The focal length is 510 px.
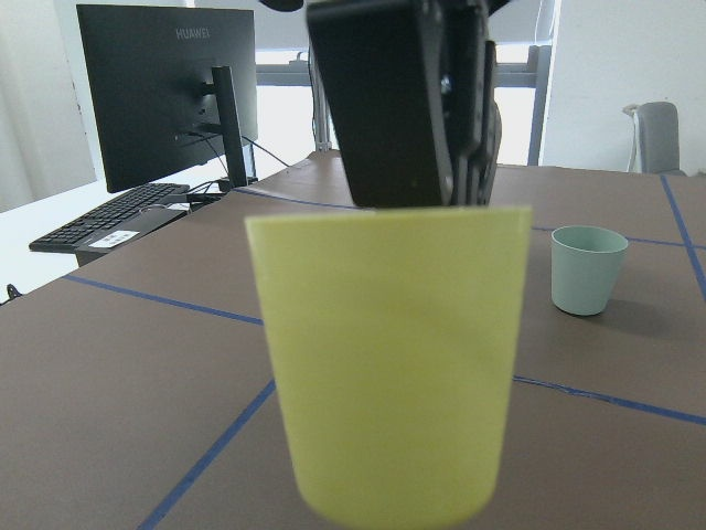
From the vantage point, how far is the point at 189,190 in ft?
4.256

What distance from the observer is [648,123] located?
166.1 centimetres

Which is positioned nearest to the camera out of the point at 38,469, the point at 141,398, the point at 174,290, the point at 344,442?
the point at 344,442

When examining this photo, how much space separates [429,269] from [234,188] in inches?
38.43

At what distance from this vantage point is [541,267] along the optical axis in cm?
68.5

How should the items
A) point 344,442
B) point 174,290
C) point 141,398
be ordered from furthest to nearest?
point 174,290
point 141,398
point 344,442

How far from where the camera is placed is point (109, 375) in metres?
0.501

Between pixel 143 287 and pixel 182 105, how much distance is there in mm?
503

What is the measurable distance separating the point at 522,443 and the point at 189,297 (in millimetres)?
424

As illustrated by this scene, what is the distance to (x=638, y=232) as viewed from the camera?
0.784 m

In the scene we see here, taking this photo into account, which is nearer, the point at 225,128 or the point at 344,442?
the point at 344,442

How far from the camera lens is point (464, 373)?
12.9cm

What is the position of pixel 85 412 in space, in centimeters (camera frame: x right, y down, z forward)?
(-23.8, 12.9, 45.4)

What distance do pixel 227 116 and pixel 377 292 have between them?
105.4cm

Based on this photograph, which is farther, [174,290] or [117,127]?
[117,127]

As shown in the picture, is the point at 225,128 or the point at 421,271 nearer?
the point at 421,271

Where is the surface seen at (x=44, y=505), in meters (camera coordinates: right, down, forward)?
(-0.222, 0.171, 0.366)

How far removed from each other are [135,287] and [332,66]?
2.033ft

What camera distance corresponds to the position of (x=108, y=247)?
87.8cm

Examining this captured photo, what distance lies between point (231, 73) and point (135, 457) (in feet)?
2.830

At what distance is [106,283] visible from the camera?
68.4 cm

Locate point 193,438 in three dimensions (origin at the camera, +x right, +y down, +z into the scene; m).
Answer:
(-0.131, 0.141, 0.422)

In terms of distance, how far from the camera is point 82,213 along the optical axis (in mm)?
1212
